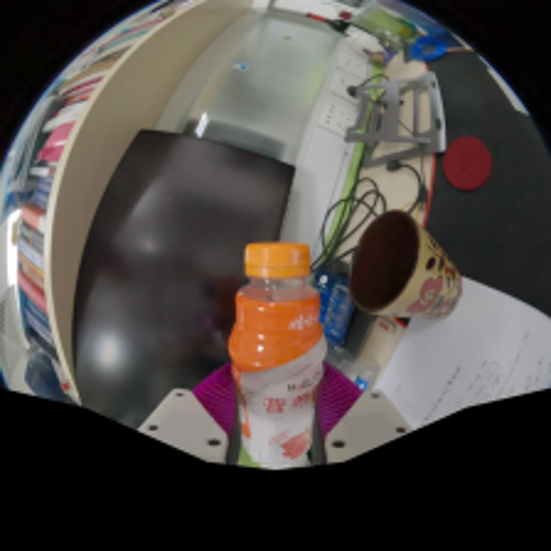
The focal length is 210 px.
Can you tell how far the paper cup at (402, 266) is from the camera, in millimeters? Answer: About 204 millimeters.
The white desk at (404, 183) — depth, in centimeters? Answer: About 28.5 centimeters.
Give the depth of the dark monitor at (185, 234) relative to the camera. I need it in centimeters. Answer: About 29.7 centimeters.
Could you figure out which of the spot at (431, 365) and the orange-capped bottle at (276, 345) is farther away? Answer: The spot at (431, 365).
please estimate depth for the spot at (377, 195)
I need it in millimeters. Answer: About 339 millimeters.
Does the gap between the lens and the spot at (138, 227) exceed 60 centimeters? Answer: No.
